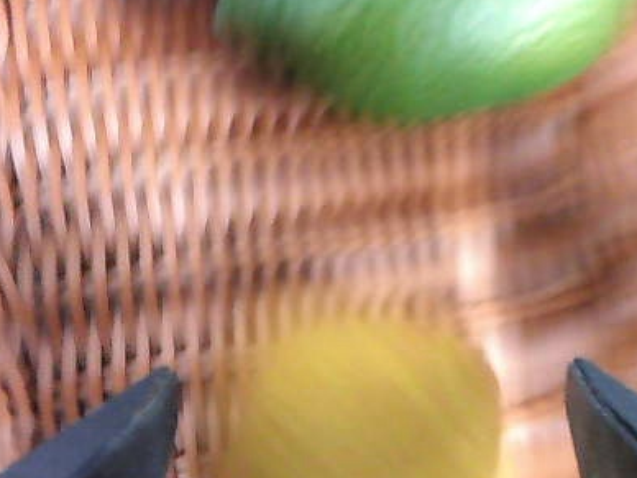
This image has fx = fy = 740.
Give me the difference in range between the blurred yellow fruit near <355, 460> and the surface at <86, 464>, the first being farther. Measure in centimeters. Tell me briefly.
Answer:
Looks like 2.3 centimeters.
Give me the difference in range between the surface at <601, 349> and the surface at <371, 403>, the first being farther. Measure in centimeters. Tell me briefly.
Answer:
Looks like 4.6 centimeters.
How far back from the lens is the surface at <189, 362> in centimeters? Answer in a sentence.
Answer:
I'd say 16.5 centimeters.
Straight-line distance, the blurred yellow fruit near <355, 460> to the surface at <86, 464> in centimeters? Answer in a sentence.
Answer:
I'd say 4.2 centimeters.
How far apart are the surface at <601, 349> and the surface at <191, 278> in real space, point to point in centimeters? Tell me briefly.
Answer:
About 9.4 centimeters.
